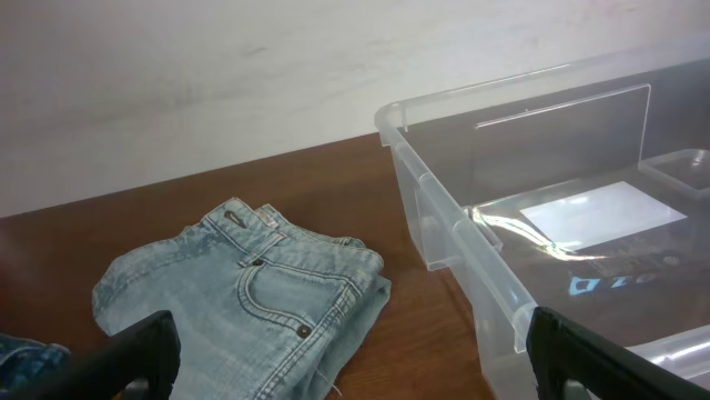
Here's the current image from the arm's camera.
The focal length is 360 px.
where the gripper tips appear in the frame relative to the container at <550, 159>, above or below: below
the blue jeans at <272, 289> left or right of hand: left
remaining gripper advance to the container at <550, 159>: 11.8 in
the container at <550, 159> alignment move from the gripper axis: right by 8.3 in / down by 2.3 in
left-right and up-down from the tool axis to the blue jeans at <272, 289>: left by 2.8 in / down by 5.0 in
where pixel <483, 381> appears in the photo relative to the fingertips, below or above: below
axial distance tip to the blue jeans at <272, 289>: 6.6 in
